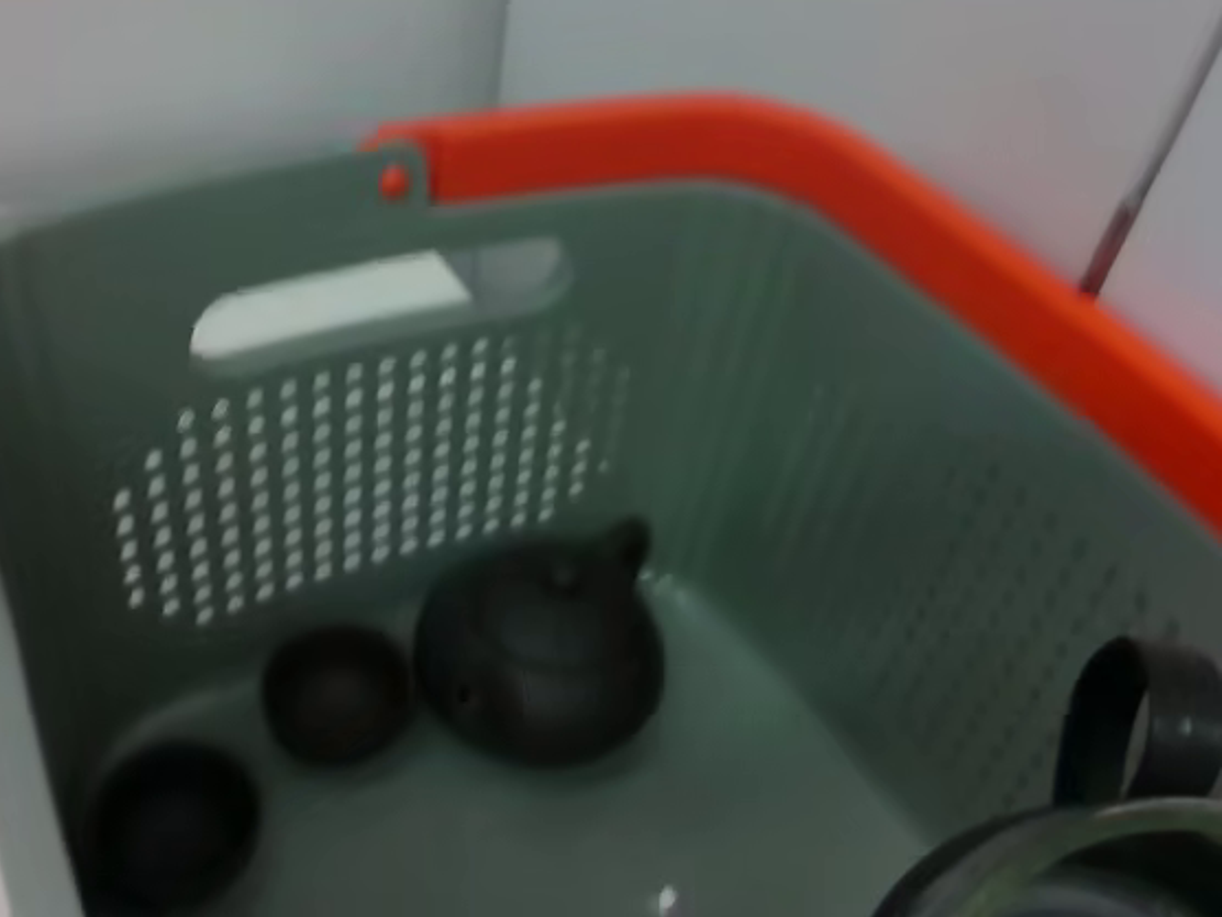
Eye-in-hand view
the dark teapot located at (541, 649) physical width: 77 millimeters.
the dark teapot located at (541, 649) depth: 400 millimeters.
